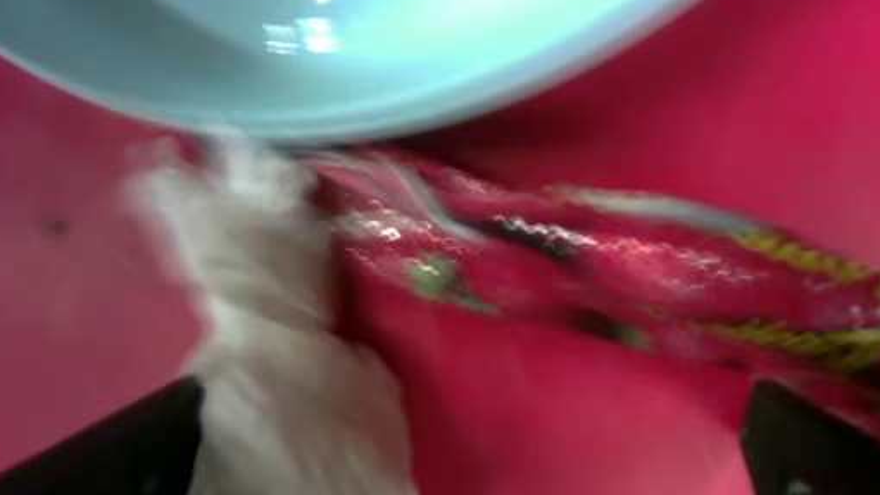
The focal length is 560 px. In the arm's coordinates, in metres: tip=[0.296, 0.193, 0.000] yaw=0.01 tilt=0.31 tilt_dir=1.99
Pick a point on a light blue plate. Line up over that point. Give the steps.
Light blue plate: at (301, 16)
Going straight down, the gripper lands at: (485, 373)
Error right in the image ≈ -0.032 m
Error up in the image ≈ 0.066 m
Image right, in the arm's axes = (cos(yaw), sin(yaw)) = (cos(0.01), sin(0.01)) = (1.000, 0.010)
Image up, in the arm's axes = (-sin(yaw), cos(yaw)) = (-0.010, 1.000)
Move = error right · image right + error up · image up = -0.032 · (1.000, 0.010) + 0.066 · (-0.010, 1.000) = (-0.033, 0.066) m
Goal = tip + move = (0.296, 0.193) + (-0.033, 0.066) = (0.263, 0.259) m
Distance to move = √((-0.033)² + 0.066²) = 0.074 m
Lined up to begin with (within 0.02 m)? 0.074 ≥ 0.02, so no
